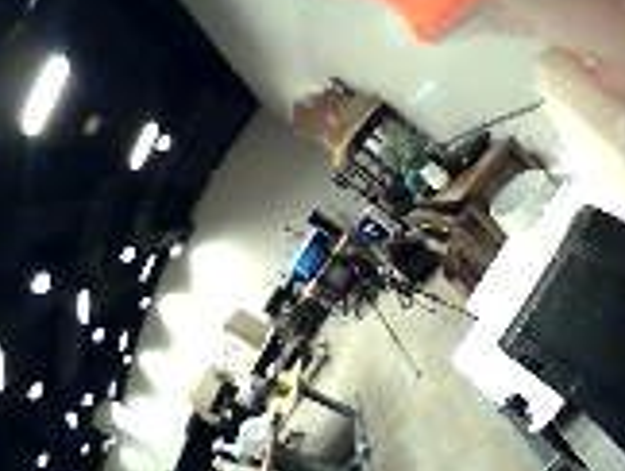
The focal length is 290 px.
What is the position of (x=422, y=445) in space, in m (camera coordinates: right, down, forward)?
(0.606, 1.274, 1.386)

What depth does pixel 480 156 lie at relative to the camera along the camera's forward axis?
4.189 ft

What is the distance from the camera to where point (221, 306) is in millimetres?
6013

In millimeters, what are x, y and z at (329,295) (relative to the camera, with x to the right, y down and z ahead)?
(264, 972, 4838)

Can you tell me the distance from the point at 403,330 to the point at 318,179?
3.987 meters

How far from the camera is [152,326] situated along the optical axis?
20.229 feet

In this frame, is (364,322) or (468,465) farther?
(364,322)

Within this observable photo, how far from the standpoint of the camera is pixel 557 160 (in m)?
1.025

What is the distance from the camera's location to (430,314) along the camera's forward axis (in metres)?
2.365

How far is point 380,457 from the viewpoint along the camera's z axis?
65.68 inches

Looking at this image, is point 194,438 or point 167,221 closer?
point 194,438

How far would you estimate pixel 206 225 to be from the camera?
6.222 m

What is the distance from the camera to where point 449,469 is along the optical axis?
108.3cm

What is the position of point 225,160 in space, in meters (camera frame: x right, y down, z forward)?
(-1.811, -1.568, 6.311)

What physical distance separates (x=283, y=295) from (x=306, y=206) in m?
1.792

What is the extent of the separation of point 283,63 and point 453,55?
7.168 ft

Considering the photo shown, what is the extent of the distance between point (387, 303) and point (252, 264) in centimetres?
332.9

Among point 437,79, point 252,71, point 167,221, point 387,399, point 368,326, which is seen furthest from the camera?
point 167,221

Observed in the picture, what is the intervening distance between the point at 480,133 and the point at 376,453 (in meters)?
2.265

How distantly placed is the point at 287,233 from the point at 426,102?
4567mm

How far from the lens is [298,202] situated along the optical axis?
19.729 feet

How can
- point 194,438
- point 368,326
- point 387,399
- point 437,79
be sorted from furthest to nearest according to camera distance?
1. point 368,326
2. point 387,399
3. point 194,438
4. point 437,79

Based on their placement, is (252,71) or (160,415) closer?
(252,71)
